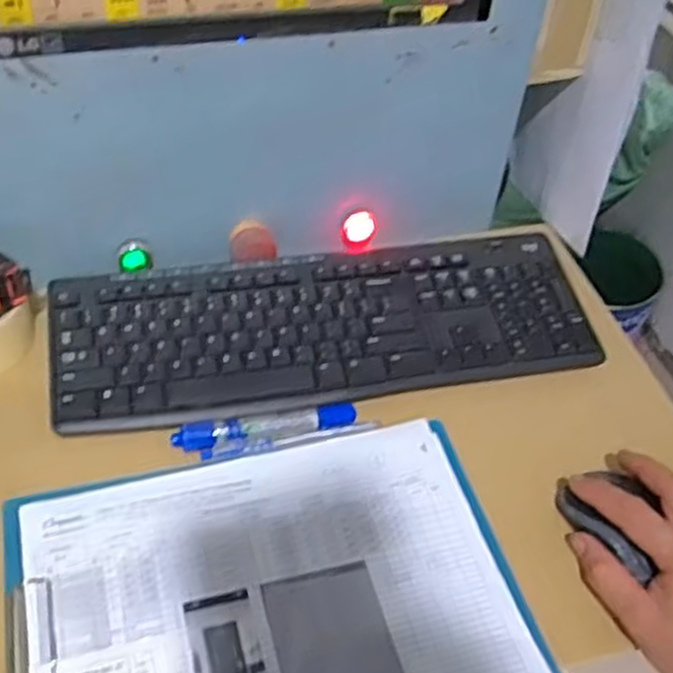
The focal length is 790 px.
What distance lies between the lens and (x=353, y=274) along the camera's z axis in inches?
26.28

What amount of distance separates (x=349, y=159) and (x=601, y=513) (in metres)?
0.342

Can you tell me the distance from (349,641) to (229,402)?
0.188 metres

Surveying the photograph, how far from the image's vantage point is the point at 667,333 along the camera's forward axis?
1972mm

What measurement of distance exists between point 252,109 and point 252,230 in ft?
0.356

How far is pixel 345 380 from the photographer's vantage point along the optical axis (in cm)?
60.2

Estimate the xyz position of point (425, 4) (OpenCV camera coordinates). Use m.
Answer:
(0.066, -0.247, 0.587)

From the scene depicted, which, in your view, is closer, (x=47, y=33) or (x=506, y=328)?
(x=47, y=33)

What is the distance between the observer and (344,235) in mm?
711

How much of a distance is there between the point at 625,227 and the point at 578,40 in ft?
4.705

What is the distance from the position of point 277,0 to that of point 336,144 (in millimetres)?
134

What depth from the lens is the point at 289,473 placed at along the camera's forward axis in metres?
0.563

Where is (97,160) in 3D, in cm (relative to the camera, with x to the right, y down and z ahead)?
(-18.5, -13.6, 60.1)

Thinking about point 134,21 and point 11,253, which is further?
point 11,253

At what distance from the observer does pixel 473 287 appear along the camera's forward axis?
67.7 centimetres

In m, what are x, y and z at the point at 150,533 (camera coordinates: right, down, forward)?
(-0.124, 0.130, 0.521)

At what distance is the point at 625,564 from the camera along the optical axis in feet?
1.699

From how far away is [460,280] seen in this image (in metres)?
0.679

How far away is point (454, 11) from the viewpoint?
0.597m

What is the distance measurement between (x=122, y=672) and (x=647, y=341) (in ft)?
6.069

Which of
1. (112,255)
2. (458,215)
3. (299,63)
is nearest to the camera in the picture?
(299,63)

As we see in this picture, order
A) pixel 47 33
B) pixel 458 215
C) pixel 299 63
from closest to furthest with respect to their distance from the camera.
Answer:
pixel 47 33
pixel 299 63
pixel 458 215
